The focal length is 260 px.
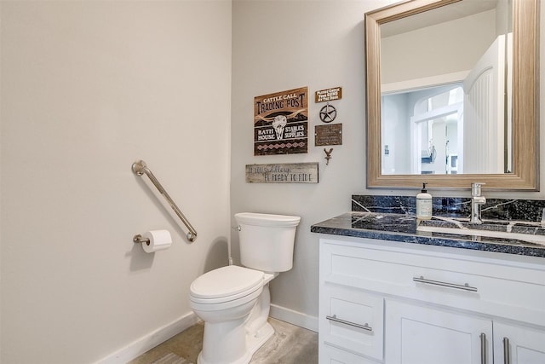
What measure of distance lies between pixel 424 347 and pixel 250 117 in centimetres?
174

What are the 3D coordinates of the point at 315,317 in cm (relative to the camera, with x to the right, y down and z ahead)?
(29, 93, 177)

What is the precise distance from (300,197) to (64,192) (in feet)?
4.33

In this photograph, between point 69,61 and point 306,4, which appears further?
point 306,4

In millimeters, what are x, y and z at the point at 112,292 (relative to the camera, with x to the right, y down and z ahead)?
(-857, 594, 1384)

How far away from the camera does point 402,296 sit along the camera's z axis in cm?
93

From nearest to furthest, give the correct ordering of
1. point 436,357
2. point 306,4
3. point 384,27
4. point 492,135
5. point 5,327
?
point 436,357
point 5,327
point 492,135
point 384,27
point 306,4

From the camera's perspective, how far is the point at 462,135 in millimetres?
1335

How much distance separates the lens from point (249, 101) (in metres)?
2.06

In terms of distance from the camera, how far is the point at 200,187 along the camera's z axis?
1886 millimetres

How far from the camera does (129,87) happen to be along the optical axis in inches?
57.2

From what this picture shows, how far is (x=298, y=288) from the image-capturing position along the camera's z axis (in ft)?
6.02

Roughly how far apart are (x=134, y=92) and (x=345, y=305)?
154 centimetres

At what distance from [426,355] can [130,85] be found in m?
1.84

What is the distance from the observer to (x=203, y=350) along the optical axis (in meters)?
1.43

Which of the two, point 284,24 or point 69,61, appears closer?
point 69,61

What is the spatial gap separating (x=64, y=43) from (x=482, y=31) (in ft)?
6.64

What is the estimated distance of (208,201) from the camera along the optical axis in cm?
195

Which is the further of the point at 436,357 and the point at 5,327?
the point at 5,327

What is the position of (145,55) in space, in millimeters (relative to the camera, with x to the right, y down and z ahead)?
(-756, -748, 1531)

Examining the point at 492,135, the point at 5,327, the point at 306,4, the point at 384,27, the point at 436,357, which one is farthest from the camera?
the point at 306,4

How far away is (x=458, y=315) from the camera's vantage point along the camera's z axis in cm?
84

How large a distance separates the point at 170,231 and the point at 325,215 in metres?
1.02
